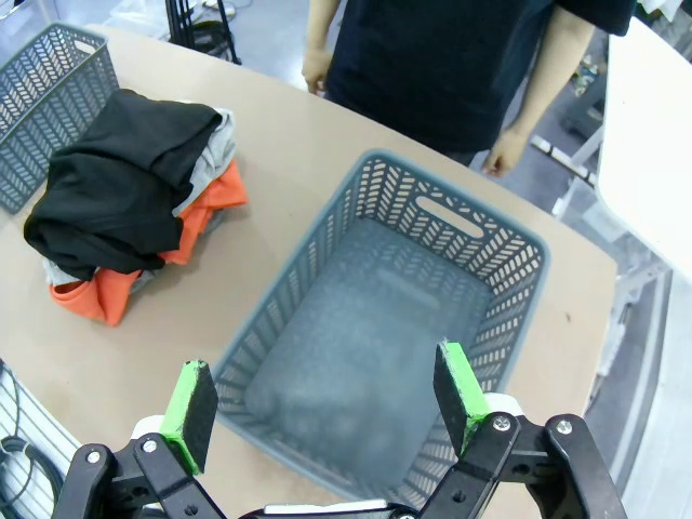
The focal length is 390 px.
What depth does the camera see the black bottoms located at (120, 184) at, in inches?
13.2 in
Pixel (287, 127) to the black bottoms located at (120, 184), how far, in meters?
0.283 m
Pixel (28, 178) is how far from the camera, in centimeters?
45.1 cm
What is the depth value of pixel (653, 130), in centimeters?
69.7 cm
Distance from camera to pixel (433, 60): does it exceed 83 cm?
no
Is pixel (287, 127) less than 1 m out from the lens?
yes
